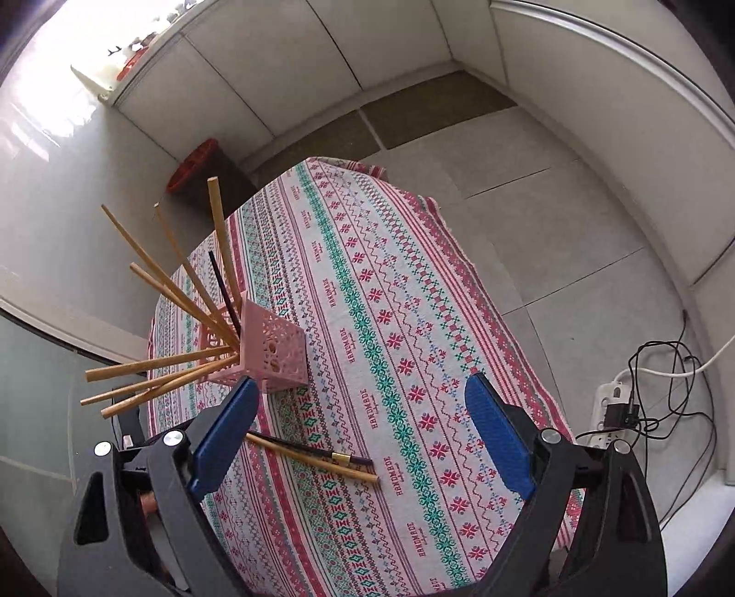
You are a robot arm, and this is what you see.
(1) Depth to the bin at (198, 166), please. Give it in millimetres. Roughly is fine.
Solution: 747 millimetres, roughly.
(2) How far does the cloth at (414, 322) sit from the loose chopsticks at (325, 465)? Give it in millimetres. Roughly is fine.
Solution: It's about 174 millimetres.
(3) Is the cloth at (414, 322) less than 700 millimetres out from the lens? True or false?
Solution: true
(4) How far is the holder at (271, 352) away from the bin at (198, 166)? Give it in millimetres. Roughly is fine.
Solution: Just about 838 millimetres.
